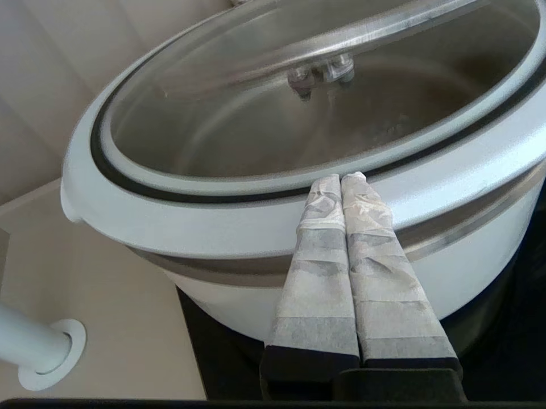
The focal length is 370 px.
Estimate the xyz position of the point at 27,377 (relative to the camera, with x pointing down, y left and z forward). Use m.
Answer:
(0.134, 0.189, 0.302)

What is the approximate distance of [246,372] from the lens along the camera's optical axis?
25.1 cm

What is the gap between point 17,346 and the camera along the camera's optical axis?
0.283 metres

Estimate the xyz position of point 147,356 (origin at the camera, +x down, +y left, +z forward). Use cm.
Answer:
(11.4, 9.3, 28.4)

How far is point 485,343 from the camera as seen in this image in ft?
0.736

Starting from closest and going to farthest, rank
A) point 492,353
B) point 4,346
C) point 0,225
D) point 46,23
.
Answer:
1. point 492,353
2. point 4,346
3. point 46,23
4. point 0,225

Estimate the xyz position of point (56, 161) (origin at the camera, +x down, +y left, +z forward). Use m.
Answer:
(-0.050, 0.252, 0.458)

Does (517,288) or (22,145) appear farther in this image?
(22,145)

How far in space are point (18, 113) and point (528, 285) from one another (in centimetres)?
49.5

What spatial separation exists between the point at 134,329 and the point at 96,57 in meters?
0.278

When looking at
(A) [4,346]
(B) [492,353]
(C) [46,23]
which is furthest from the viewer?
(C) [46,23]

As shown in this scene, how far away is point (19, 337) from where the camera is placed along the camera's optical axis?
0.282 m

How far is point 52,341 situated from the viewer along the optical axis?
0.301m

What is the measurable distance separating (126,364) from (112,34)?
1.034ft

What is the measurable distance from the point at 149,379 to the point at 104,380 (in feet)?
0.122

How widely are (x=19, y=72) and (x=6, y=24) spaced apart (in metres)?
0.044

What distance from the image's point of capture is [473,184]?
120 millimetres

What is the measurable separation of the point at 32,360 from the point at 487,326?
329 millimetres

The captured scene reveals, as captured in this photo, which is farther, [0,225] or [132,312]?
[0,225]

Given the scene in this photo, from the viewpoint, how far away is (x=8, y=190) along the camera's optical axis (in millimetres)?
459

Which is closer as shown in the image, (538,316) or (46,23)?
(538,316)

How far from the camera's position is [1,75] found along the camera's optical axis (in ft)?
1.260

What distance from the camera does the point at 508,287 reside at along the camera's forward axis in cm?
24.1
